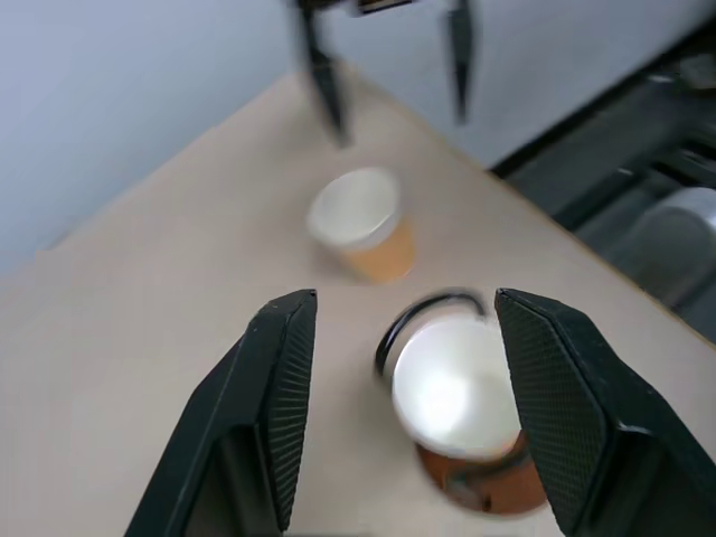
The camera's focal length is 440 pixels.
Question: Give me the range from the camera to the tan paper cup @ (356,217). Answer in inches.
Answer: 13.1 in.

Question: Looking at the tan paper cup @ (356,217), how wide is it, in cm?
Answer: 6.8 cm

